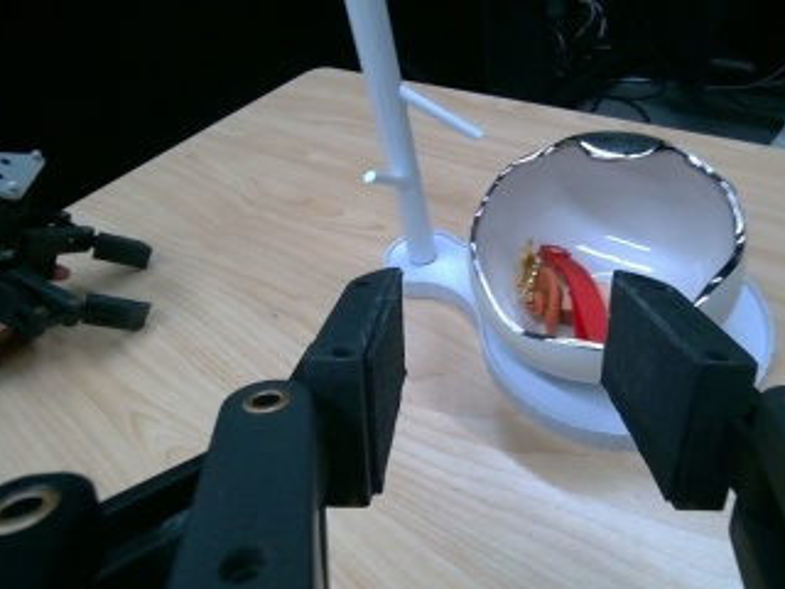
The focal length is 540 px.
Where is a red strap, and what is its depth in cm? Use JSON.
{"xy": [587, 303], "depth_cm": 27.8}
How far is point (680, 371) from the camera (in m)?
0.076
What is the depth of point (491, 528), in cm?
25.6
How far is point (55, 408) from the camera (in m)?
0.354
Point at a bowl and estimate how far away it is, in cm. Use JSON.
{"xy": [609, 202], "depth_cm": 31.9}
